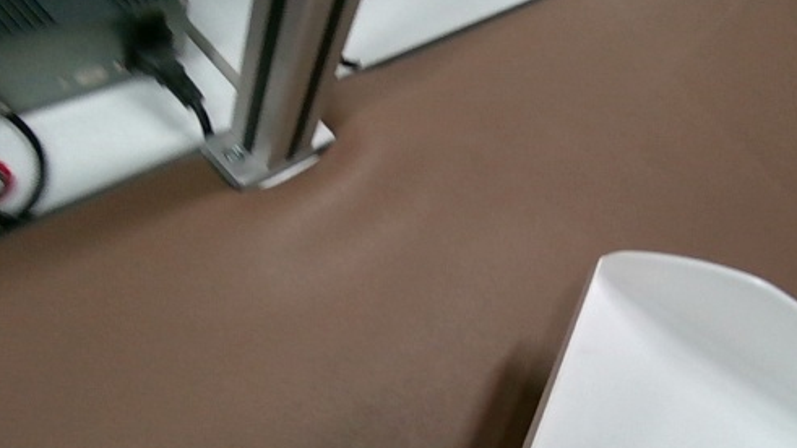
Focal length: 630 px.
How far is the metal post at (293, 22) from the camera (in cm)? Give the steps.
Physical size ≈ 4.8 cm
Opposite edges: (253, 9), (345, 39)
Size in pixels = √((345 − 253)² + (39 − 9)²) = 97 px
Distance = focal length × physical size / size in pixels = 630 × 4.8 / 97 = 31.2 cm
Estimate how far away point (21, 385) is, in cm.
29.4
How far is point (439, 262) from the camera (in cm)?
43.0
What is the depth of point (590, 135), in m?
0.571
